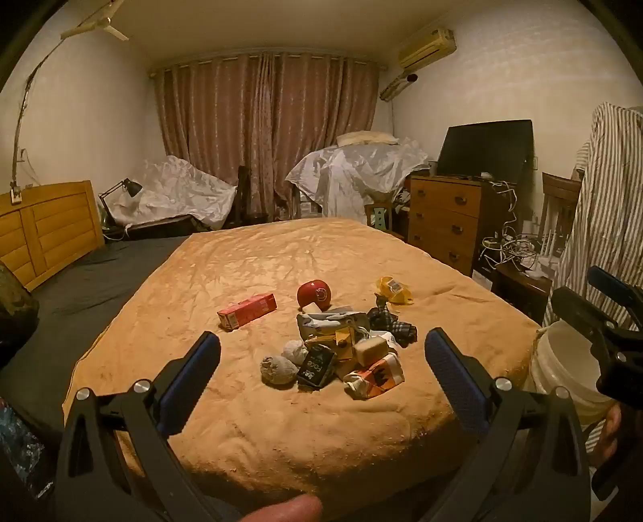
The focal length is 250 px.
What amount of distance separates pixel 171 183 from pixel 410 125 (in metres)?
2.623

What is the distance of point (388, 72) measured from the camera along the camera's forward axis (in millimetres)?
2423

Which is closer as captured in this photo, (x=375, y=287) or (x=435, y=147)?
(x=375, y=287)

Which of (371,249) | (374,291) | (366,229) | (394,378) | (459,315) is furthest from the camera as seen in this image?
(366,229)

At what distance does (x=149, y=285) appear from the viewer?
0.726 metres

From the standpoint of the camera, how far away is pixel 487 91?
1.241 m

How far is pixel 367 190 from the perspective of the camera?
2156 millimetres

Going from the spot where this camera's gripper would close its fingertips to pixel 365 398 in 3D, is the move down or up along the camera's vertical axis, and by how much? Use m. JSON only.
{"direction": "down", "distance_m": 0.164}

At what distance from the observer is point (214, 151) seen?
237.6cm

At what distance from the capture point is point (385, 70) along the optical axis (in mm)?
2481

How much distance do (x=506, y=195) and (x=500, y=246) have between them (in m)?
0.329

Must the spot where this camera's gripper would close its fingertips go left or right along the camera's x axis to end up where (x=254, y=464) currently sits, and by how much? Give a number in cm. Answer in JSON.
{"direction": "left", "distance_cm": 8.9}

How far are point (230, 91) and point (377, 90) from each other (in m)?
1.848

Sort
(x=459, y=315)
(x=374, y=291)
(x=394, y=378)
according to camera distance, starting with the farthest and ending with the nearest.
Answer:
(x=374, y=291), (x=459, y=315), (x=394, y=378)

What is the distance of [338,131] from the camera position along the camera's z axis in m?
2.641

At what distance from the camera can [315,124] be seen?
8.332 feet

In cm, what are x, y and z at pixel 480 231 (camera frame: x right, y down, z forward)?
(91.5, -19.5, 123.8)

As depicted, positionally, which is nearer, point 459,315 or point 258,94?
point 459,315

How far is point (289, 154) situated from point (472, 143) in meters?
1.918

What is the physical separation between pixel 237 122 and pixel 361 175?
1541 mm

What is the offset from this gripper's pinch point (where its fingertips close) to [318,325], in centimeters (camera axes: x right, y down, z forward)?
(-1.1, 7.5, 30.2)

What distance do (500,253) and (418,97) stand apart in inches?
80.54

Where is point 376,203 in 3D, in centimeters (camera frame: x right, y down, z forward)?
(48.7, -57.8, 224.6)

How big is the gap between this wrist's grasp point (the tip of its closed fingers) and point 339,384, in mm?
275

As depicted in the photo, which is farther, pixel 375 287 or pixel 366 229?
pixel 366 229

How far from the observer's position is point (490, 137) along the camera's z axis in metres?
1.322

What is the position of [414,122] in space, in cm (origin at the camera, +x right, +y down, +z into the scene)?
(99.9, -157.2, 227.2)
